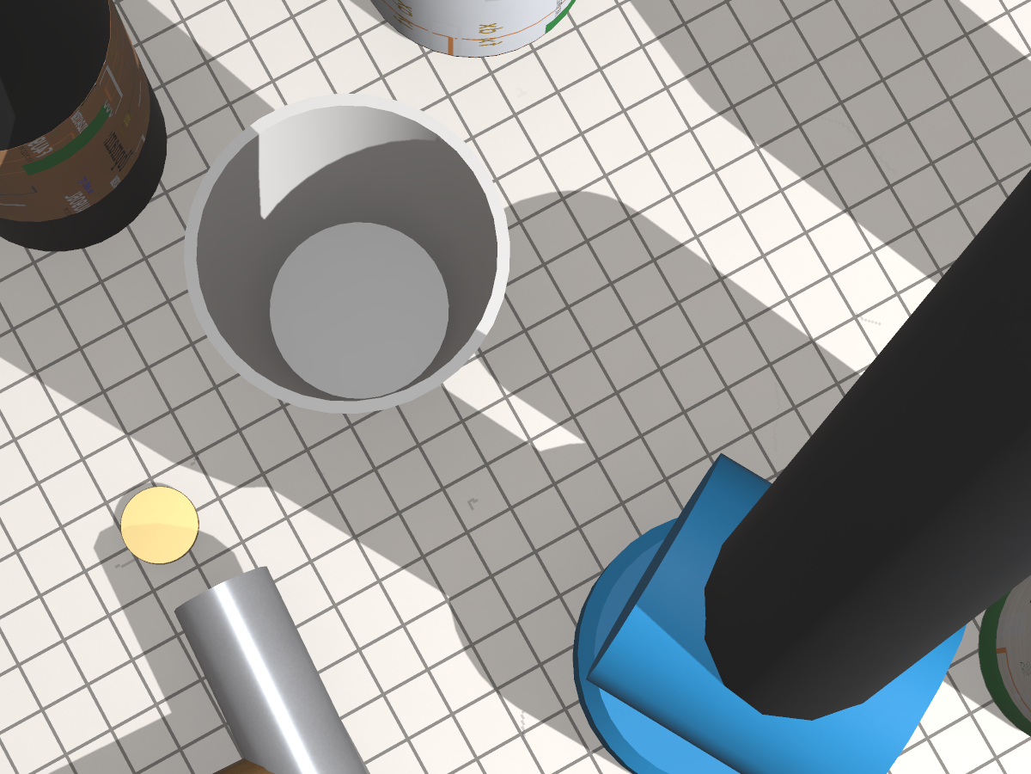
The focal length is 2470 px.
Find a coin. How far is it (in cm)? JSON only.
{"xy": [159, 525], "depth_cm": 66.3}
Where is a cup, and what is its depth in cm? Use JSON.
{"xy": [346, 253], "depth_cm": 67.3}
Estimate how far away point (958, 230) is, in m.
0.683
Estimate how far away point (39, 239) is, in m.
0.659
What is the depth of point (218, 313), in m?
0.601
